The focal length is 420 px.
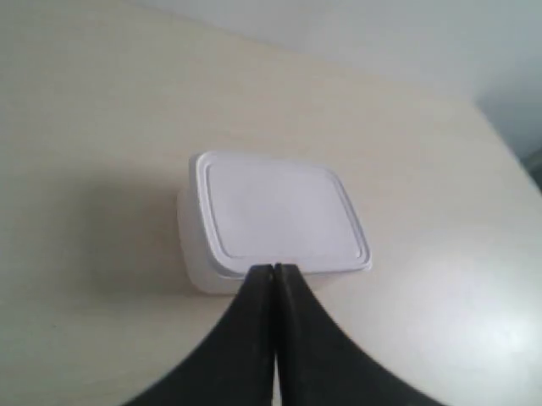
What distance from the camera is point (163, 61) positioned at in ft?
1.796

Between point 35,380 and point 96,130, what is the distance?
237 millimetres

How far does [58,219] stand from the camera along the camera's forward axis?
35.7 centimetres

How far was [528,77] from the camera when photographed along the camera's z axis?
92.7 cm

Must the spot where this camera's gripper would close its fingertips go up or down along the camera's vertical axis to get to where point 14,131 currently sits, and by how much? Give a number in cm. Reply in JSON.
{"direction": "up", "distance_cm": 8.0}

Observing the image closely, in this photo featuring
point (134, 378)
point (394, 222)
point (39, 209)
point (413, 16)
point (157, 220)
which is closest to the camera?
point (134, 378)

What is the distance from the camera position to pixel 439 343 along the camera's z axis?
494mm

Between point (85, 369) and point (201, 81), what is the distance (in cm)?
37.7

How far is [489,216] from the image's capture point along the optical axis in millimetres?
744

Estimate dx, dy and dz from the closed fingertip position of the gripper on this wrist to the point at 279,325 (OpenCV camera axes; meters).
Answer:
(0.001, 0.000, -0.025)

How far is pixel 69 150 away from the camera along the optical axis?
1.315ft

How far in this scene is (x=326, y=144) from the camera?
0.624m

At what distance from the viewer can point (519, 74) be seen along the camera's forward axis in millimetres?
915

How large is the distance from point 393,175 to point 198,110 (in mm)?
329

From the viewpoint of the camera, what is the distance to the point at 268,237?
0.372 m

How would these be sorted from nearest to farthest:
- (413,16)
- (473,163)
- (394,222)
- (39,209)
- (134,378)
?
(134,378) < (39,209) < (394,222) < (413,16) < (473,163)

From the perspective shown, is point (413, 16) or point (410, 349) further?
point (413, 16)

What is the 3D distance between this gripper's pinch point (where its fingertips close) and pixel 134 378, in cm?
24.9

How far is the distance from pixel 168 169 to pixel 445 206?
465 millimetres

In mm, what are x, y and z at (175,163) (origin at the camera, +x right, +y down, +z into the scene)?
(-103, -23, 456)

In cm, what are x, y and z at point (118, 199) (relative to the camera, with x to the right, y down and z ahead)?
(-14.3, 1.4, 39.6)

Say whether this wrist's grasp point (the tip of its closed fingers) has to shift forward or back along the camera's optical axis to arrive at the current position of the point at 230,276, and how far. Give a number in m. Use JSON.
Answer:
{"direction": "forward", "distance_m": 0.216}

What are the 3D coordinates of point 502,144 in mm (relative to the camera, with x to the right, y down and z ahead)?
(548, -94, 989)

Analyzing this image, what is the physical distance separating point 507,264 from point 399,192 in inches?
8.63

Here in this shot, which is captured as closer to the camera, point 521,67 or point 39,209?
point 39,209

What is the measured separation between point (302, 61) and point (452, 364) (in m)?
0.515

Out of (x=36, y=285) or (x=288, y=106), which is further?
(x=288, y=106)
